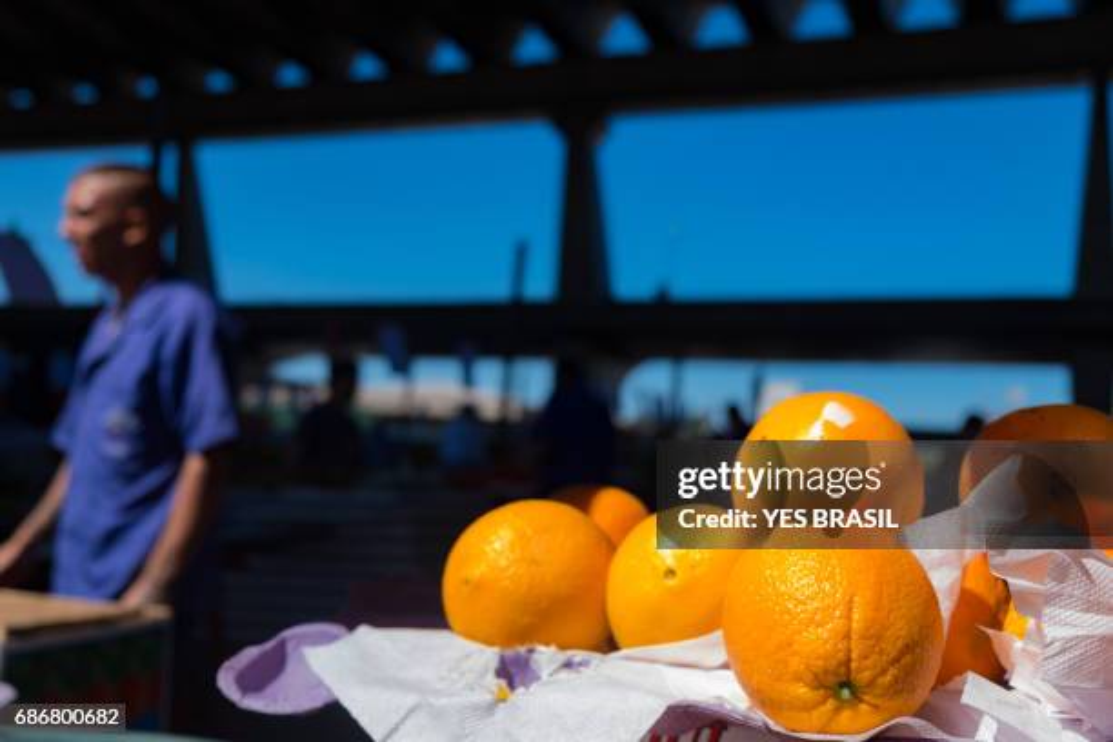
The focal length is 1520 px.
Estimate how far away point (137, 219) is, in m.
2.863
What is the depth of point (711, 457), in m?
1.873
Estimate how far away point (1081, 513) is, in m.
1.792
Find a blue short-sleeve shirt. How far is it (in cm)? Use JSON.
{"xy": [137, 430], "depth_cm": 282.3}
